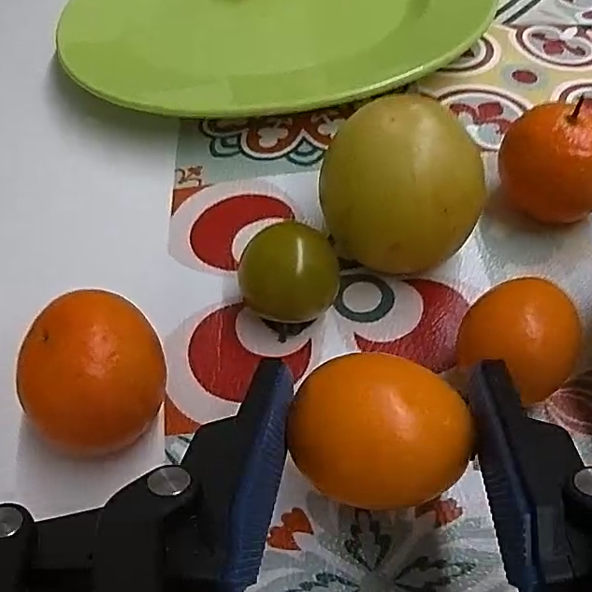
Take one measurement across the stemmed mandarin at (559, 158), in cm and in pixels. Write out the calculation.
Actual size ≈ 4.1 cm
Edge pixels: (559, 100), (559, 226)
Apparent size = 226 - 100 = 126 px
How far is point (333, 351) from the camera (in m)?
0.160
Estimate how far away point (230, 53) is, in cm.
24.6
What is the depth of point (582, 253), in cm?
18.4
